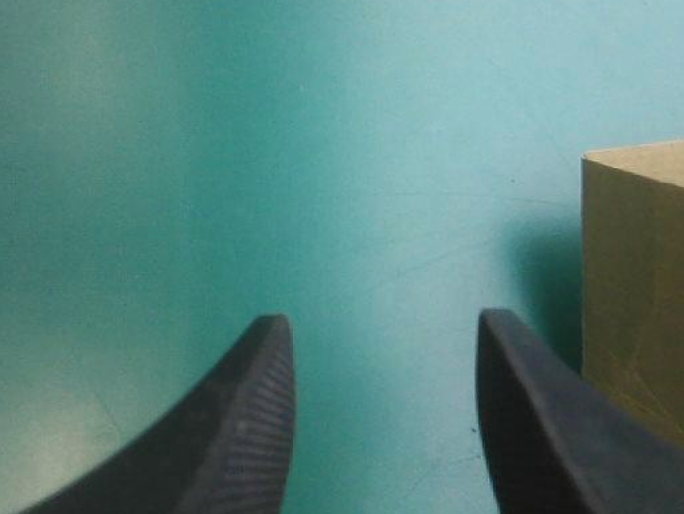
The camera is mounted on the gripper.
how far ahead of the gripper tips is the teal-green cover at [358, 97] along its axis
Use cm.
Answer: approx. 30.1 centimeters
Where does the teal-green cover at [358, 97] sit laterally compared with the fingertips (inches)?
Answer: left by 0.5 inches
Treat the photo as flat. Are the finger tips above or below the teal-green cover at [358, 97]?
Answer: below
